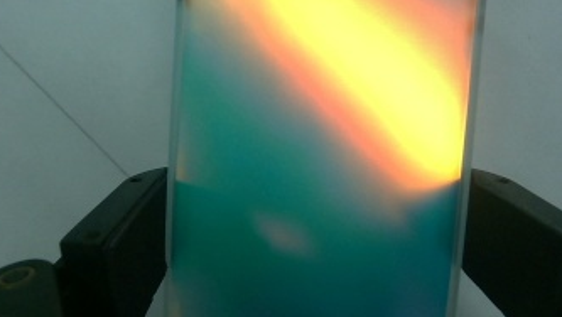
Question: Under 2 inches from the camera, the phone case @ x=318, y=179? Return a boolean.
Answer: false

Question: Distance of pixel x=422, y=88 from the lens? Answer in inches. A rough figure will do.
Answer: 3 inches

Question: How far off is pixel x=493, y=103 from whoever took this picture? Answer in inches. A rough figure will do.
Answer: 5 inches

